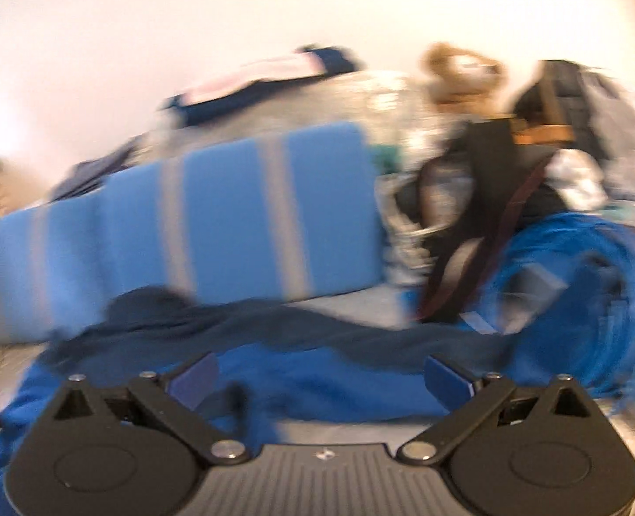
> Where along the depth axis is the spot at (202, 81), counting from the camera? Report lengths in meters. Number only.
0.617
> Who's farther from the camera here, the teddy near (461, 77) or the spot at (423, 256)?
teddy near (461, 77)
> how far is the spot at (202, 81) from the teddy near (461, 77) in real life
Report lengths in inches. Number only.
24.9
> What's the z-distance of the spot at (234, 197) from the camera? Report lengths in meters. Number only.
0.577
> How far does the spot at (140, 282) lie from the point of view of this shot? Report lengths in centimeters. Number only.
57.6
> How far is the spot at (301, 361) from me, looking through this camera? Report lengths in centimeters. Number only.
41.4
